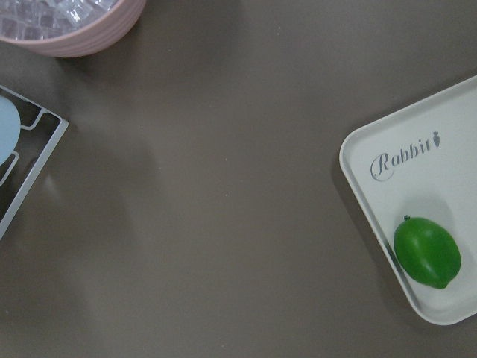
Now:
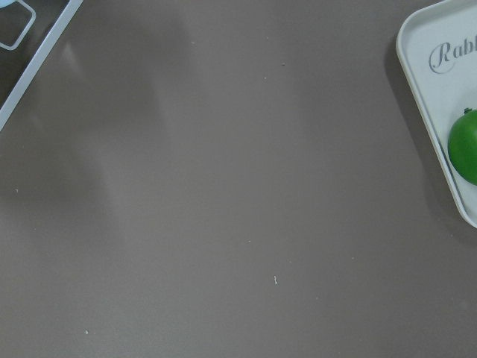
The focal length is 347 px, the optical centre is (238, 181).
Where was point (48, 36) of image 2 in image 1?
[31, 170]
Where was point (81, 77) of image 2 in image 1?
[62, 205]
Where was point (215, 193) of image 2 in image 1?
[188, 304]
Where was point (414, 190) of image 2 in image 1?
[368, 289]
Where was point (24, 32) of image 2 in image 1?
[9, 168]
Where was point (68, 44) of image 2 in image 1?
[49, 176]
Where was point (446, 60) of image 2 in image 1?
[386, 168]
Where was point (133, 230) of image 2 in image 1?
[113, 344]
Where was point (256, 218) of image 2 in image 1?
[227, 326]
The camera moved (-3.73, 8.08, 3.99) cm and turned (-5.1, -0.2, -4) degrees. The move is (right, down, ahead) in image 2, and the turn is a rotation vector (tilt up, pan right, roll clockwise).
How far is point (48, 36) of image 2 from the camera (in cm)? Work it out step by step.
Same point in image 1: (31, 170)
Lens distortion: small
With the camera's turn undone = (31, 170) rotated by (5.1, 0.2, 4) degrees = (33, 124)
Disparity in y = 124 - 36 = 88 px
Pixels from centre = 124 - 181 = -57 px
Depth = (focal length * move down - pixels from centre * move ahead) / disparity = (347 * 8.08 - (-57) * 3.99) / 88 = (2803.76 - (-227.43)) / 88 = 3031.19 / 88 = 34.4 cm
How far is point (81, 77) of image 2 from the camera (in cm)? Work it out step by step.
Same point in image 1: (62, 205)
Lens distortion: small
With the camera's turn undone = (62, 205) rotated by (5.1, 0.2, 4) degrees = (63, 162)
Disparity in y = 162 - 77 = 85 px
Pixels from centre = 162 - 181 = -19 px
Depth = (focal length * move down - pixels from centre * move ahead) / disparity = (347 * 8.08 - (-19) * 3.99) / 85 = (2803.76 - (-75.81)) / 85 = 2879.57 / 85 = 33.9 cm
